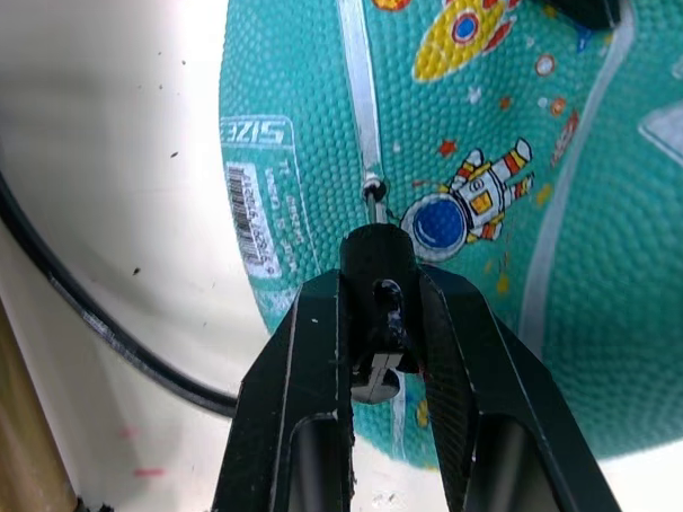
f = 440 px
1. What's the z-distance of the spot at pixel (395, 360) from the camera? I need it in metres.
0.088 metres
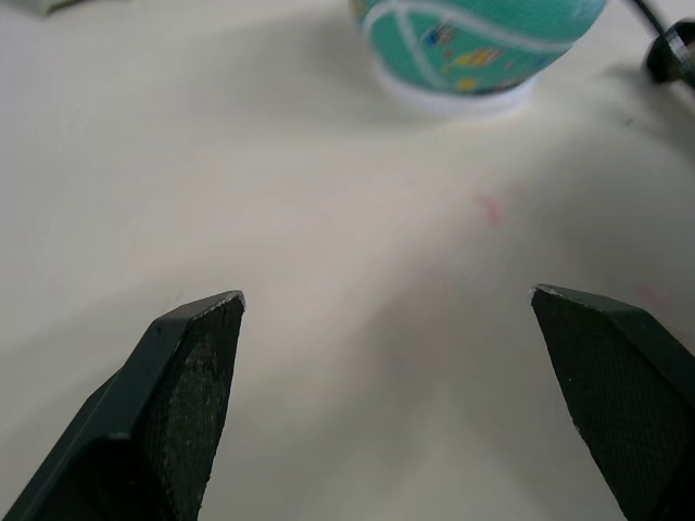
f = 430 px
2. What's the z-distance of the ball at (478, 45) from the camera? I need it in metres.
0.226 metres
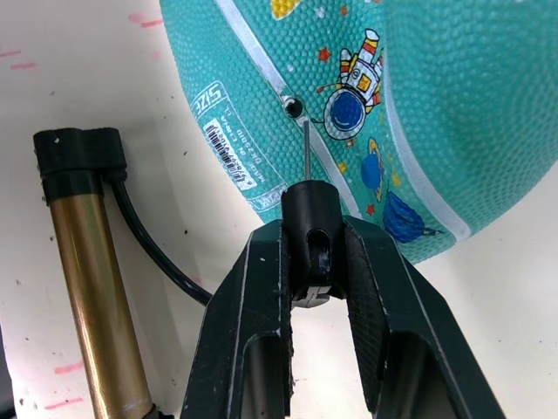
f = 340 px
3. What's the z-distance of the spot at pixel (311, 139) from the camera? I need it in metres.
0.124 metres
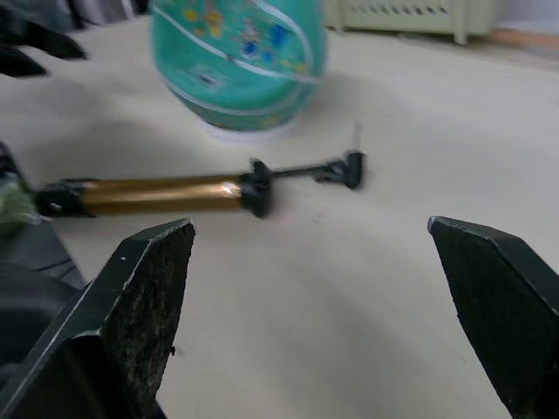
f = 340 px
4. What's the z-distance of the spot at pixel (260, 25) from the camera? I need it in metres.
0.303 metres
